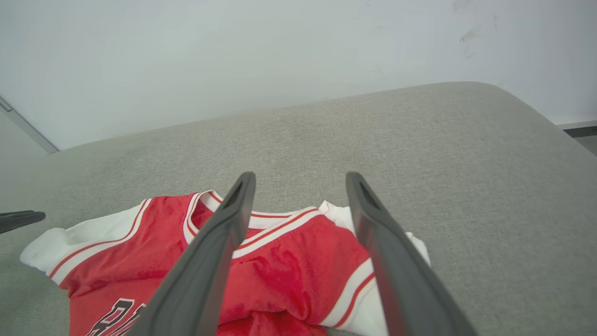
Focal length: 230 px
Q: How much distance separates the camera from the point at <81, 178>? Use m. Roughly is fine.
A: 0.41
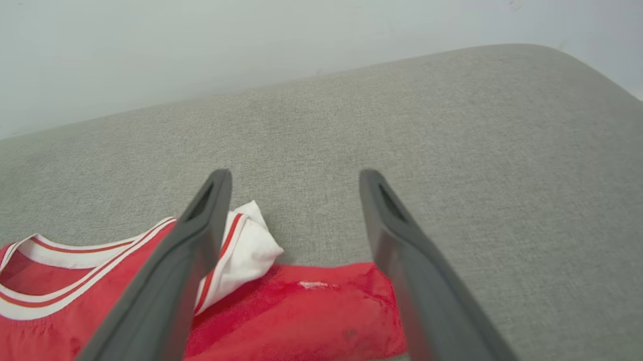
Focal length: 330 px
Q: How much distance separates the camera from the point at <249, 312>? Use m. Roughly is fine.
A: 0.20
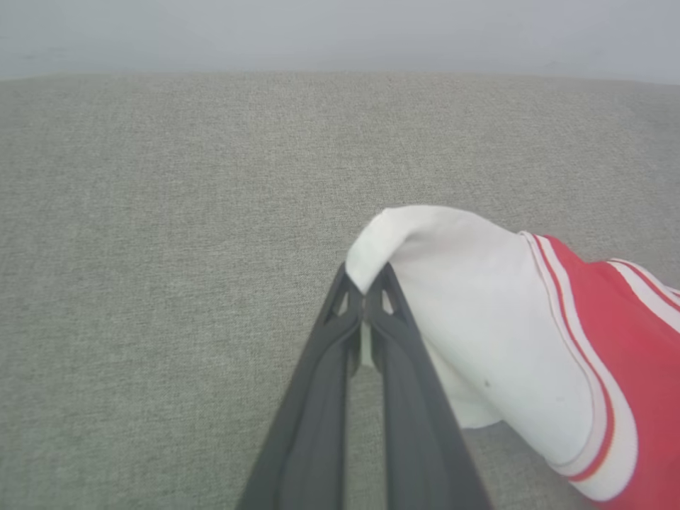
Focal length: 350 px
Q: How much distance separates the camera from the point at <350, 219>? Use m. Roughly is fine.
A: 0.22
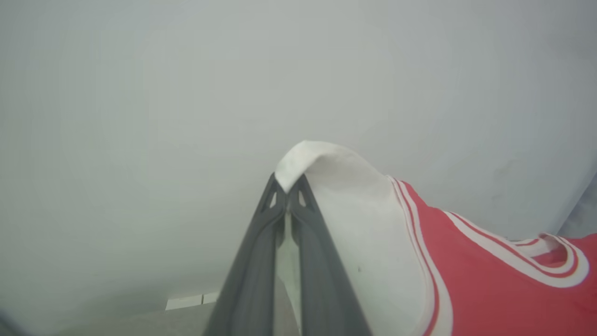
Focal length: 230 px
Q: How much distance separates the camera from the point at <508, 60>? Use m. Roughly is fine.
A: 0.48
